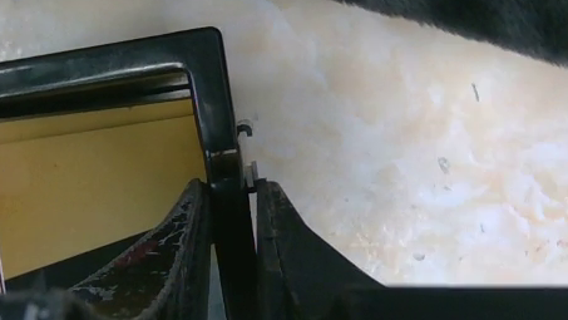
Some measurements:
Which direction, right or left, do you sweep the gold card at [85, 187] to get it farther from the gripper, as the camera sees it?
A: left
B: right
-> A
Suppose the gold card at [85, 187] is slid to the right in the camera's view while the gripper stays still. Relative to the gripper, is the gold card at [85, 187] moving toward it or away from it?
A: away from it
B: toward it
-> B
